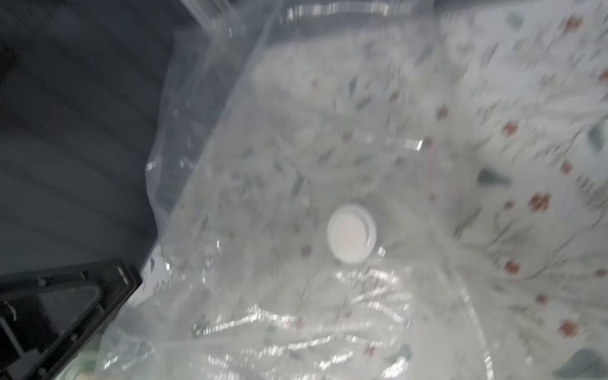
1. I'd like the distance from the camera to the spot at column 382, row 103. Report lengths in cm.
I'd estimate 46.9 cm.
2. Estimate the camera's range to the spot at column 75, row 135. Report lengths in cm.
I'd estimate 52.5 cm.
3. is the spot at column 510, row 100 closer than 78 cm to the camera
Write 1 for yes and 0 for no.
1
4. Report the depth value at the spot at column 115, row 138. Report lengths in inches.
About 22.3 in from the camera.
